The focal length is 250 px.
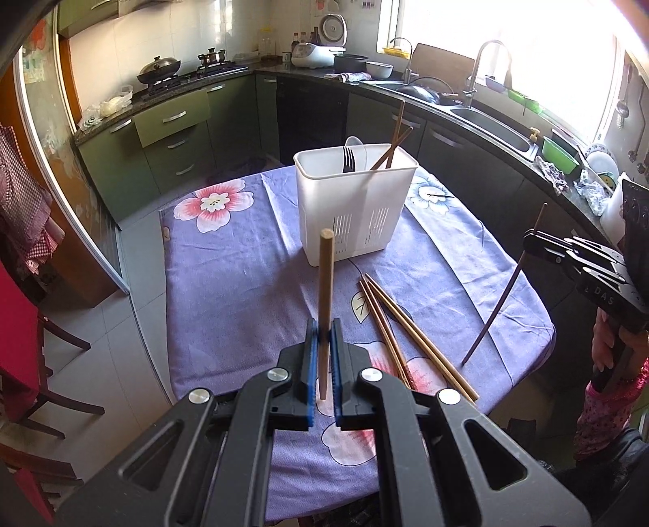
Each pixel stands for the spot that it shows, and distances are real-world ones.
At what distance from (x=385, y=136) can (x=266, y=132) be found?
106.3 centimetres

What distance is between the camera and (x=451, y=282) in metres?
0.356

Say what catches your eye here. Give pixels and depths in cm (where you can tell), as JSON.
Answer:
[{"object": "pale wooden chopstick", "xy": [325, 283]}, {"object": "worktop", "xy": [227, 292], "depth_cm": 33.3}, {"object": "white spoon", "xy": [357, 143], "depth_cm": 27.8}, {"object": "pink patterned sleeve", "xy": [604, 410]}, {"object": "white utensil basket", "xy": [353, 211], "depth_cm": 29.3}]

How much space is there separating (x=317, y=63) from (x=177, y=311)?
1491 mm

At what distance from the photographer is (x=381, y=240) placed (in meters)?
0.366

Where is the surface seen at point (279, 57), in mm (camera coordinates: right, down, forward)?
(-373, -1798, 1573)

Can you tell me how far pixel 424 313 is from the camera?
0.324 meters

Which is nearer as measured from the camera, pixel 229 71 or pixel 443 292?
pixel 443 292

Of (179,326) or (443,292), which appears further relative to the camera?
(443,292)

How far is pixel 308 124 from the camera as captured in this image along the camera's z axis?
1241 millimetres

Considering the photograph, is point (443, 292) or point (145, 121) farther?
point (145, 121)

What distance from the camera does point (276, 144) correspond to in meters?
1.605

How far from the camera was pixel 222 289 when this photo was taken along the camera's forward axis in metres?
0.335

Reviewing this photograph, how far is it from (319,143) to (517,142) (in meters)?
1.033

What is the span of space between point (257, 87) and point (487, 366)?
73.98 inches

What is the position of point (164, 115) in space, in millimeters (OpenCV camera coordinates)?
(-907, -865, 1028)

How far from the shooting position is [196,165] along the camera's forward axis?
4.950 feet

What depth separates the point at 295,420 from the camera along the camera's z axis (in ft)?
0.217
